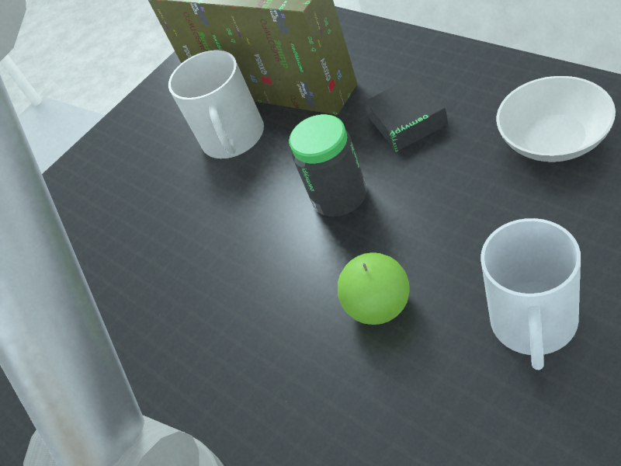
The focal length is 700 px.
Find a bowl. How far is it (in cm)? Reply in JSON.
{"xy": [556, 118], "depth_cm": 80.8}
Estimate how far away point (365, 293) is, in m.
0.667
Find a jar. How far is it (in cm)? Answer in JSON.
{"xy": [327, 165], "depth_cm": 74.4}
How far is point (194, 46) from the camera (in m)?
0.949
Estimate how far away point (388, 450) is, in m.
0.631
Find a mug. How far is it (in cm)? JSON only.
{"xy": [532, 270], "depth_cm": 67.4}
